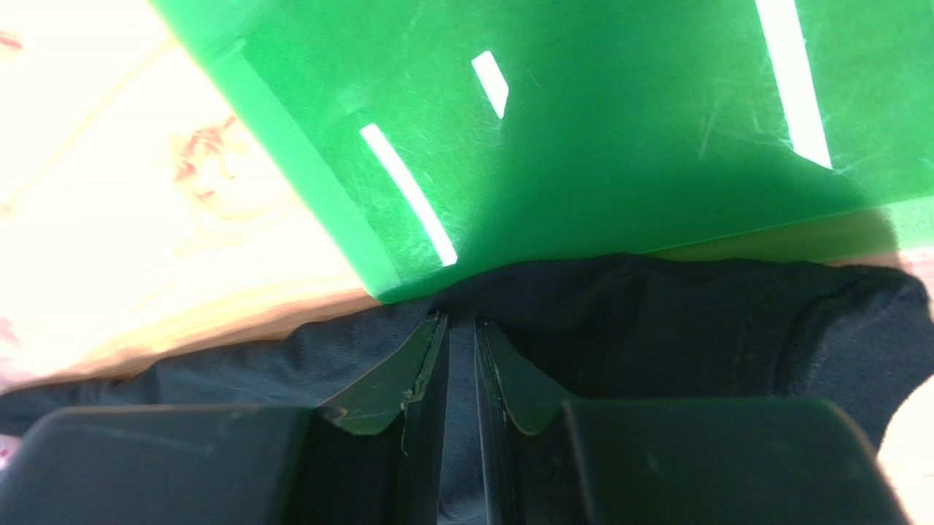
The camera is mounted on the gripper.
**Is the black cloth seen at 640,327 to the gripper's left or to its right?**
right

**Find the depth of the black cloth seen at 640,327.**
approximately 11.9 centimetres

